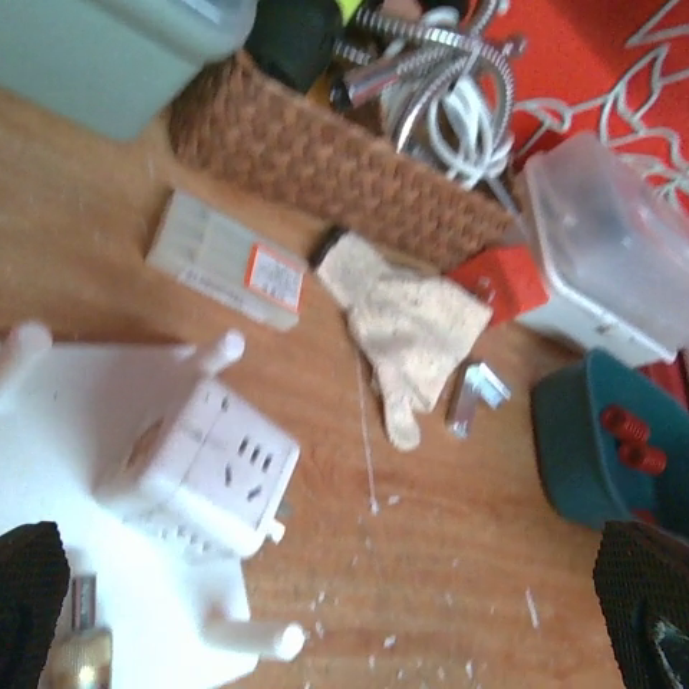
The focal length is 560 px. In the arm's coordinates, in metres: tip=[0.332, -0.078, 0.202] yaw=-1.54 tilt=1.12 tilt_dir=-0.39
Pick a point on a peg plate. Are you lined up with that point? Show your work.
Peg plate: pixel (30, 474)
Spot straight below the gripper: (33, 614)
Offset right in the picture ≈ -0.017 m
Offset up in the picture ≈ 0.050 m
Picture right, in the arm's axes = (cos(yaw), sin(yaw)) = (cos(-1.54), sin(-1.54)) = (0.031, -1.000)
Picture up, in the arm's axes = (-sin(yaw), cos(yaw)) = (1.000, 0.031)
Move = offset right · picture right + offset up · picture up = -0.017 · (0.031, -1.000) + 0.050 · (1.000, 0.031) = (0.049, 0.019) m
Goal = tip + move = (0.332, -0.078) + (0.049, 0.019) = (0.381, -0.059) m
Length of the move = √(0.049² + 0.019²) = 0.053 m
Lined up (within 0.02 m)? 0.053 ≥ 0.02, so no
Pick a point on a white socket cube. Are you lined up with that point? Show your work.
White socket cube: pixel (207, 465)
Spot straight below the gripper: (33, 614)
Offset right in the picture ≈ 0.033 m
Offset up in the picture ≈ 0.050 m
Picture right, in the arm's axes = (cos(yaw), sin(yaw)) = (cos(-1.54), sin(-1.54)) = (0.031, -1.000)
Picture up, in the arm's axes = (-sin(yaw), cos(yaw)) = (1.000, 0.031)
Move = offset right · picture right + offset up · picture up = 0.033 · (0.031, -1.000) + 0.050 · (1.000, 0.031) = (0.051, -0.031) m
Goal = tip + move = (0.332, -0.078) + (0.051, -0.031) = (0.383, -0.109) m
Length of the move = √(0.051² + (-0.031)²) = 0.060 m
Lined up (within 0.02 m)? 0.060 ≥ 0.02, so no
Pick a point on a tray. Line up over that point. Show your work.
Tray: pixel (576, 483)
Spot straight below the gripper: (33, 614)
Offset right in the picture ≈ 0.386 m
Offset up in the picture ≈ 0.117 m
Picture right, in the arm's axes = (cos(yaw), sin(yaw)) = (cos(-1.54), sin(-1.54)) = (0.031, -1.000)
Picture up, in the arm's axes = (-sin(yaw), cos(yaw)) = (1.000, 0.031)
Move = offset right · picture right + offset up · picture up = 0.386 · (0.031, -1.000) + 0.117 · (1.000, 0.031) = (0.129, -0.382) m
Goal = tip + move = (0.332, -0.078) + (0.129, -0.382) = (0.461, -0.460) m
Length of the move = √(0.129² + (-0.382)²) = 0.403 m
Lined up before the move (within 0.02 m)? 0.403 ≥ 0.02, so no
